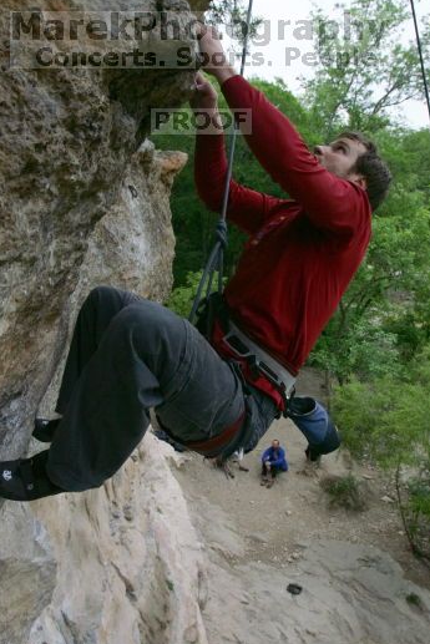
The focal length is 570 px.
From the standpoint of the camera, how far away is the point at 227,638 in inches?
257

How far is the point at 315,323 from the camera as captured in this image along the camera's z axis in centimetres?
295

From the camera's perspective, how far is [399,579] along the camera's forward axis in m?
9.06

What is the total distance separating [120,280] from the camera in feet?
14.5

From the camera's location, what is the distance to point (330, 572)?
8.87m

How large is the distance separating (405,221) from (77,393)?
13.5 metres

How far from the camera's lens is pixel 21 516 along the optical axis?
3024 millimetres

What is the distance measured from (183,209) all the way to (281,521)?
879 centimetres

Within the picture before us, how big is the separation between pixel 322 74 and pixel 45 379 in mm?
19230

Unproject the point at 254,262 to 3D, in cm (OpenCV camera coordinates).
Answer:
(21, -31, 297)

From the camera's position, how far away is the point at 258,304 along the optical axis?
2.88 meters

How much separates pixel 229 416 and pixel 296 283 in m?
0.74

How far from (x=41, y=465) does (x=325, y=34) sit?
67.4 ft

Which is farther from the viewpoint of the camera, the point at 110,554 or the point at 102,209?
the point at 110,554

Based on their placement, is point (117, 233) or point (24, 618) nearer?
point (24, 618)

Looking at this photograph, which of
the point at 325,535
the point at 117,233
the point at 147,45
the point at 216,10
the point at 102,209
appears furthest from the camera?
the point at 216,10

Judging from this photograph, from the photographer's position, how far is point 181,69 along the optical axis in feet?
8.00

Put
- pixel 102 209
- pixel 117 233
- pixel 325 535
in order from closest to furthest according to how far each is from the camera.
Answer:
pixel 102 209, pixel 117 233, pixel 325 535

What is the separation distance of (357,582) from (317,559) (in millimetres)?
700

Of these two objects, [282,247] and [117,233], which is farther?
[117,233]

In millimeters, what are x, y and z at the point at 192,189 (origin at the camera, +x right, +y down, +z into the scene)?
(-610, -3567, 15496)

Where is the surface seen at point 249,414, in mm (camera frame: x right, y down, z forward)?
(167, 444, 2750)

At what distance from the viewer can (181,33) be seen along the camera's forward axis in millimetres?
2352
